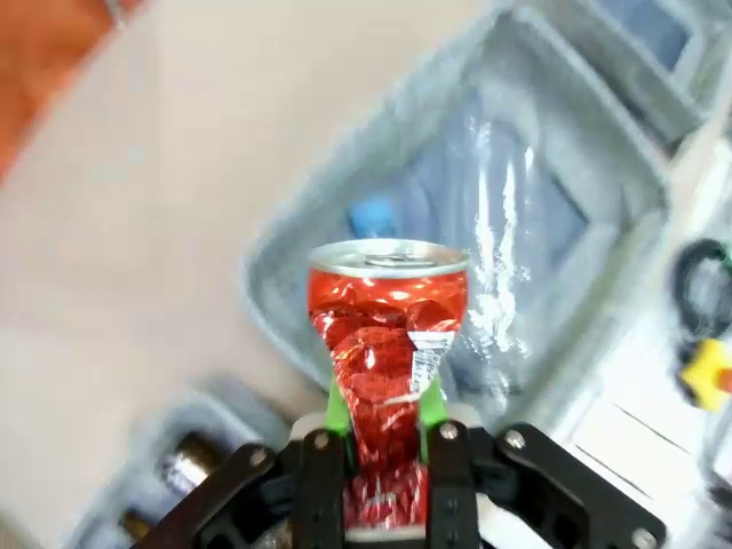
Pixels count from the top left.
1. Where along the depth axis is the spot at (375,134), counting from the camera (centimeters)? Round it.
23 cm
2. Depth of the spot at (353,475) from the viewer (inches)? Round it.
4 in
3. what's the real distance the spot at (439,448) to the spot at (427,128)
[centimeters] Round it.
25 cm
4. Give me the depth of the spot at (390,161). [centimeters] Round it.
28 cm
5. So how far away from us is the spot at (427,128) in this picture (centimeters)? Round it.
29 cm
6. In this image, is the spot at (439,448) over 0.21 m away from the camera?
No
